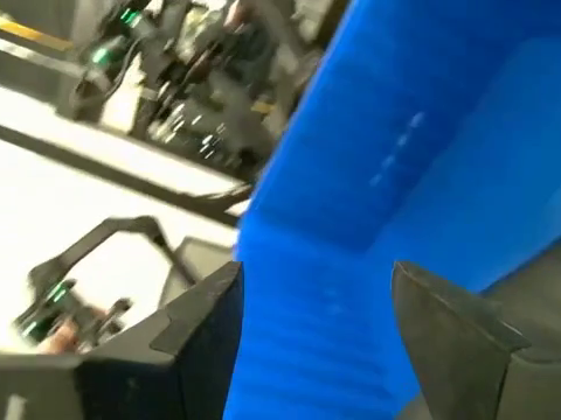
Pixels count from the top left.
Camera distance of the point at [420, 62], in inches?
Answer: 18.1 inches
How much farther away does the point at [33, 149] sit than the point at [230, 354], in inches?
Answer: 25.3 inches
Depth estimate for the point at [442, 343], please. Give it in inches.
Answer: 3.1 inches
